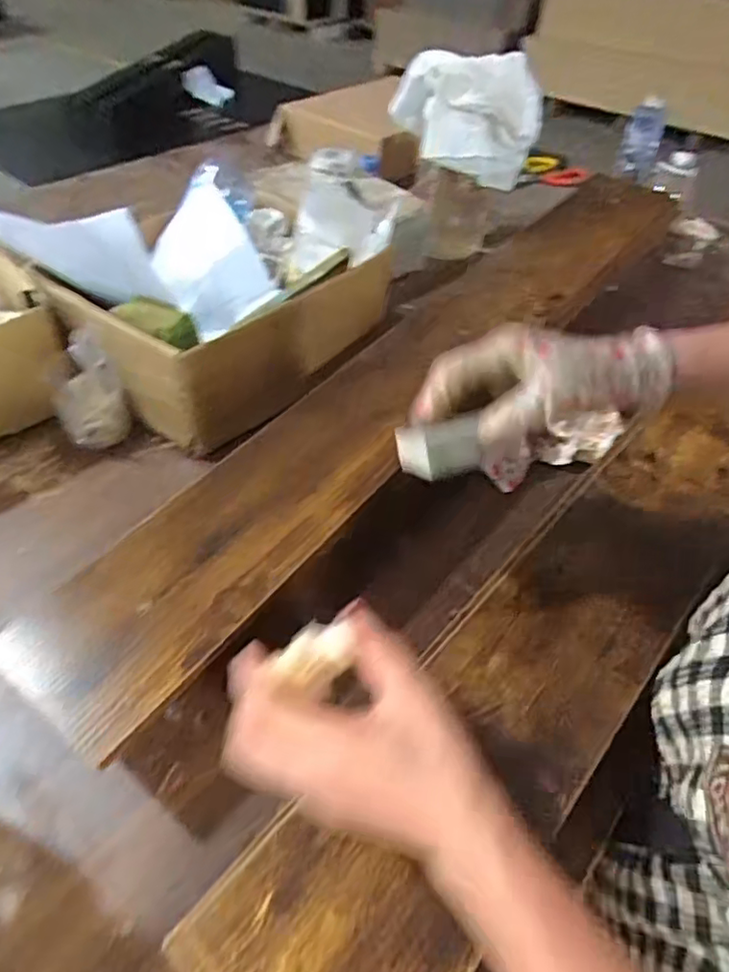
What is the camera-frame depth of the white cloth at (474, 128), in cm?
84.6
